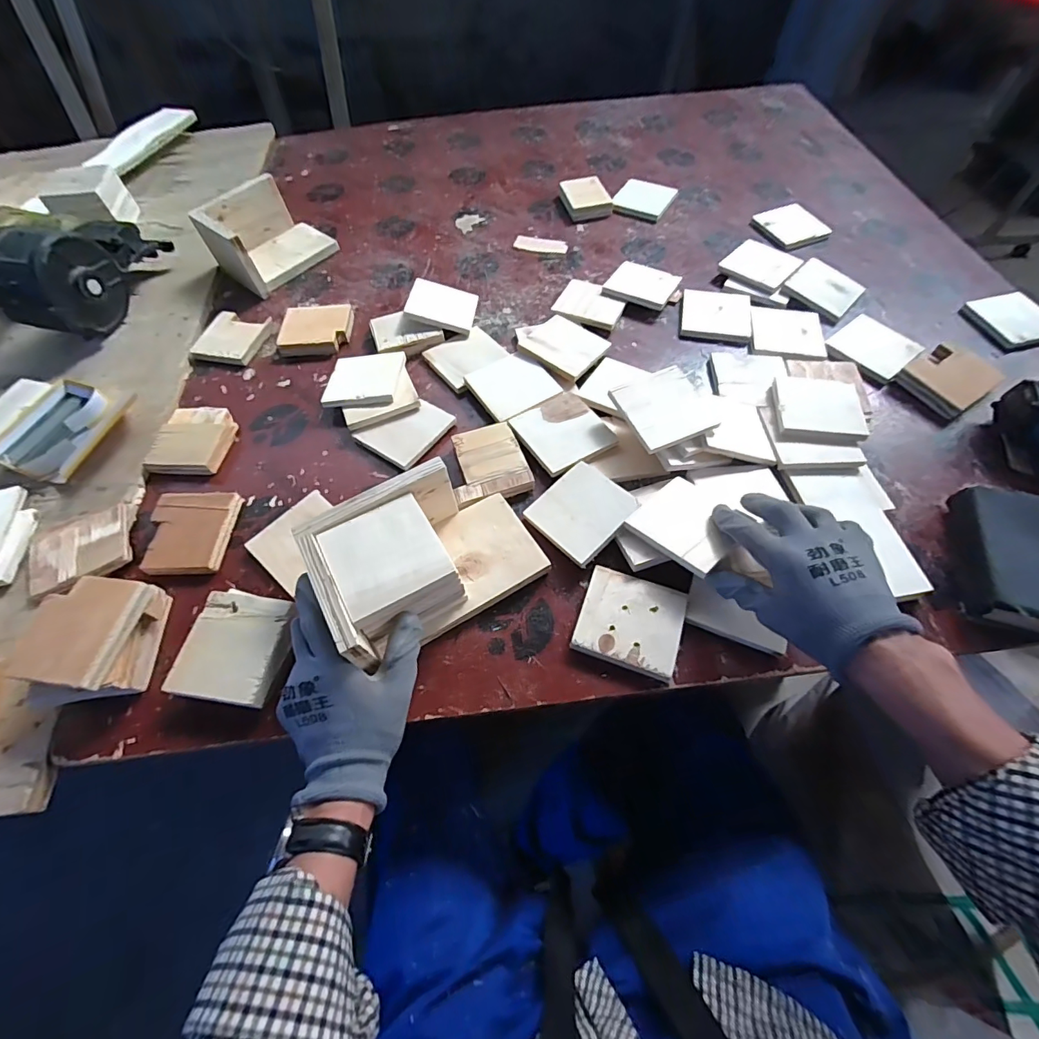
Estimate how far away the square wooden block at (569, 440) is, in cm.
54.5
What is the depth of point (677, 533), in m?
0.456
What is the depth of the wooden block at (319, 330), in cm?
66.6
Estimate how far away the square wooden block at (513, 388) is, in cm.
58.0
